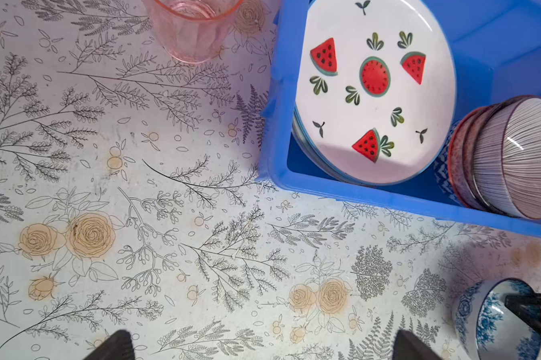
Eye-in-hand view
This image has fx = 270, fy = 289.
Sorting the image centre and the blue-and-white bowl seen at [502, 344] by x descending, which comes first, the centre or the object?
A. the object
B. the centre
A
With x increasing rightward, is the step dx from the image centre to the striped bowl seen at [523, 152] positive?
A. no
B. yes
B
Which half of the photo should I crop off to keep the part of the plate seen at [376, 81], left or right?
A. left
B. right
A
